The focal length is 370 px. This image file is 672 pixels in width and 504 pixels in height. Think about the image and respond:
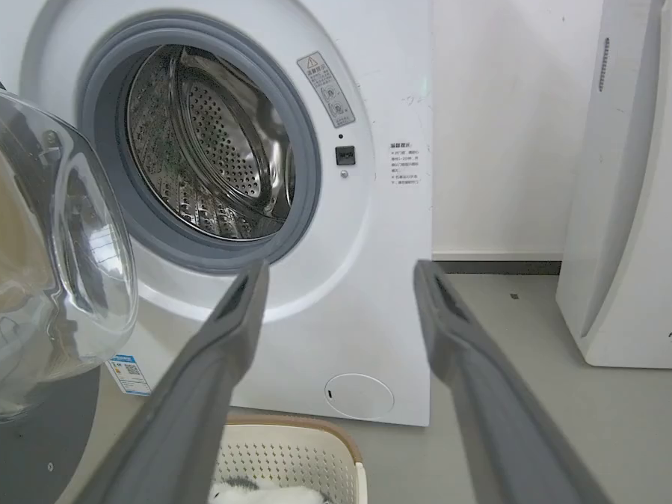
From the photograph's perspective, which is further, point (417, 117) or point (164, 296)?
point (164, 296)

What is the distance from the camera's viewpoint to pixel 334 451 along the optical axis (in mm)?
484

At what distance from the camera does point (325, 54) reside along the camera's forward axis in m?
0.379

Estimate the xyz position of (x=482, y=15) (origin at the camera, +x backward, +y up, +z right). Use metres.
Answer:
(-0.733, 0.482, 0.299)

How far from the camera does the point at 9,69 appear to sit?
1.457 feet

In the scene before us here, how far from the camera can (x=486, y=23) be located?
738mm

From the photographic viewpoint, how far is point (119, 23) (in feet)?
1.341

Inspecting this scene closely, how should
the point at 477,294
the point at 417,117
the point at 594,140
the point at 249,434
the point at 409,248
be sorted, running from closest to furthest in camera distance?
the point at 417,117
the point at 409,248
the point at 249,434
the point at 594,140
the point at 477,294

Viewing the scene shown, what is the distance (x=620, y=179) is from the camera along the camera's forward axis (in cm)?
54.7

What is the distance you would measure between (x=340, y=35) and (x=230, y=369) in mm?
360

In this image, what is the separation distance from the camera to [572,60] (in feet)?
2.405

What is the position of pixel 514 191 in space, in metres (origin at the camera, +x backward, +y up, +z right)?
(-0.883, 0.148, 0.432)

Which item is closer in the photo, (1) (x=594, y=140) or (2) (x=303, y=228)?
(2) (x=303, y=228)

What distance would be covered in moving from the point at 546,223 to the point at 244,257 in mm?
758

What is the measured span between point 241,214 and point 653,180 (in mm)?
786

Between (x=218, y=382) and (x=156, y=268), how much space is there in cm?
55.8

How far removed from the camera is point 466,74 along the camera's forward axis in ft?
2.592

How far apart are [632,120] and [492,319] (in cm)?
49.1

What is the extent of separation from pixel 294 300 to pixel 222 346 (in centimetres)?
46.7

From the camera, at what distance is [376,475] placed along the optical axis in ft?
1.879

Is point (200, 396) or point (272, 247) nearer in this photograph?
point (200, 396)

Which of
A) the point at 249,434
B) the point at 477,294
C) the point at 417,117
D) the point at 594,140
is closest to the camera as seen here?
the point at 417,117

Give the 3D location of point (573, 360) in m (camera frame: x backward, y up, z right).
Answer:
(-0.723, -0.216, 0.473)
